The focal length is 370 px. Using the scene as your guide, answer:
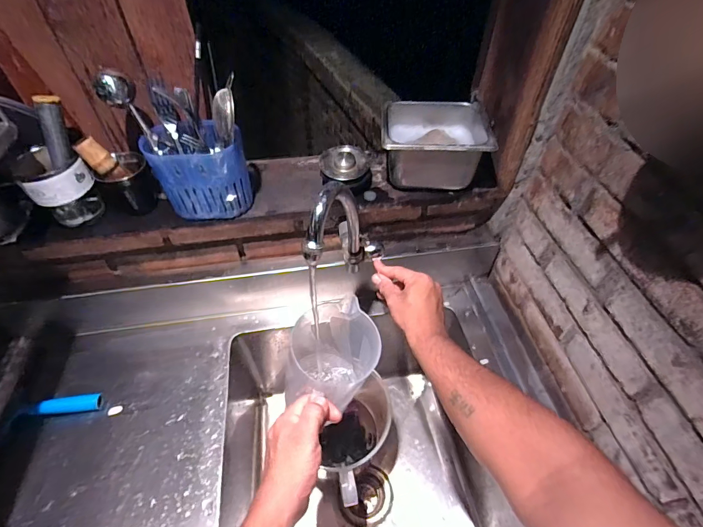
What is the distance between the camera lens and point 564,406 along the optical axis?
0.607 meters

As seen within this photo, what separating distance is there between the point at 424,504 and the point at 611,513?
623mm

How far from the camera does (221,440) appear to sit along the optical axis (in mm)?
604

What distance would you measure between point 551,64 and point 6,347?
39.94 inches

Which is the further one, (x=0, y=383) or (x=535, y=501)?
(x=0, y=383)

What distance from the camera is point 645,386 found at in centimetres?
45.0

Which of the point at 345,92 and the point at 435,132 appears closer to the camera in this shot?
the point at 435,132

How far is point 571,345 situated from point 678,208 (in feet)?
0.842

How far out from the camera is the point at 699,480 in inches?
15.71

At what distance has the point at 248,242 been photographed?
69.3 cm

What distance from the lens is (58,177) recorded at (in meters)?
0.524

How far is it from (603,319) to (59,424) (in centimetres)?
85.0

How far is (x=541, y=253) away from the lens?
62.7cm

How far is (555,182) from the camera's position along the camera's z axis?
57.3cm

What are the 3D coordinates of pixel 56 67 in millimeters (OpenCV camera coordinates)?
(-405, -269, 515)

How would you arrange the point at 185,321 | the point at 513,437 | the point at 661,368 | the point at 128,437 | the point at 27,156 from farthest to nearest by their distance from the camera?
the point at 185,321
the point at 128,437
the point at 27,156
the point at 661,368
the point at 513,437

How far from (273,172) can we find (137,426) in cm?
49.1

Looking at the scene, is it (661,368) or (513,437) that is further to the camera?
(661,368)

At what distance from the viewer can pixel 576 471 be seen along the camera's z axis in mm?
299

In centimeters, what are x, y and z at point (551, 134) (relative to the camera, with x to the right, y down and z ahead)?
(30.2, -19.5, 56.5)

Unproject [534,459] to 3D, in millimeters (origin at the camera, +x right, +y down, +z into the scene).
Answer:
(157, 168, 322)

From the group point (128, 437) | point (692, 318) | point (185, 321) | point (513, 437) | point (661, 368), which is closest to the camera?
point (513, 437)

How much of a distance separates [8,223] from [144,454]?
41.5cm
